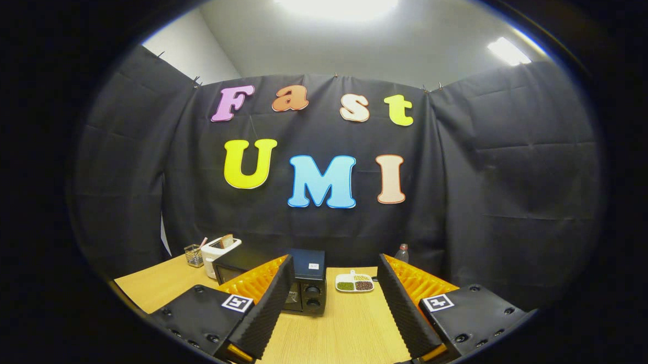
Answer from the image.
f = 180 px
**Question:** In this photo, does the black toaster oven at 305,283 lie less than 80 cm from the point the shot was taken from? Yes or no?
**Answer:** Yes.

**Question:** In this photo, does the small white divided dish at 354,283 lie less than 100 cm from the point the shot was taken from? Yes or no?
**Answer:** Yes.

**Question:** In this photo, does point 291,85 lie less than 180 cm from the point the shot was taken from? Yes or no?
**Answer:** Yes.

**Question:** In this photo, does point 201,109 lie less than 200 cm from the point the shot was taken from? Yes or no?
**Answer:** Yes.

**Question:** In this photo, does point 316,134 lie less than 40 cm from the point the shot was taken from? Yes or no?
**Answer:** No.

